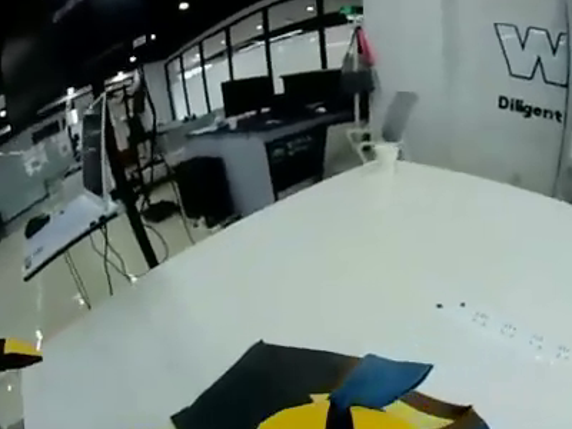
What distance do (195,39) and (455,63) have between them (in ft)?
16.290

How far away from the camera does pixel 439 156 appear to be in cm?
229.2

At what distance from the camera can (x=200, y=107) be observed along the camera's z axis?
18.950 ft

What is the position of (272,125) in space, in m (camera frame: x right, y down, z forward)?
(-0.115, -0.672, 2.210)

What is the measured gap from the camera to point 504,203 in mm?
597

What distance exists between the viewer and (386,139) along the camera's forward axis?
2088 mm

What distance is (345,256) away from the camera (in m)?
0.495

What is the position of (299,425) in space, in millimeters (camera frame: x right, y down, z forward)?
(2, 64, 77)

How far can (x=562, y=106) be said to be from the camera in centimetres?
142.6

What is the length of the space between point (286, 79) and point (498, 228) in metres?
3.548

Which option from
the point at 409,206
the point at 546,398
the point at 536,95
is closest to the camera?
the point at 546,398

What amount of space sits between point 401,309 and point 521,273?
8.89 inches

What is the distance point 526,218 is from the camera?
0.523 meters

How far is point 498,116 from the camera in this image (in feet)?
6.162

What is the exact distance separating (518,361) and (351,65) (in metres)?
2.522

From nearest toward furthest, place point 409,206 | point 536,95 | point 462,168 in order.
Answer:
point 409,206
point 536,95
point 462,168

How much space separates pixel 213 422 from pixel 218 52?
18.921ft

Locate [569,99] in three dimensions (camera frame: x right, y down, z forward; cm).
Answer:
(195.1, -98.7, 135.2)

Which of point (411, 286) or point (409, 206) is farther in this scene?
point (409, 206)

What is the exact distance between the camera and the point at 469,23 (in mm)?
1737

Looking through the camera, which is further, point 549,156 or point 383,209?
point 549,156

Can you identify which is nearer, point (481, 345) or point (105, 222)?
point (481, 345)

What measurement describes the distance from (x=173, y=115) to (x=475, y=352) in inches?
274.60
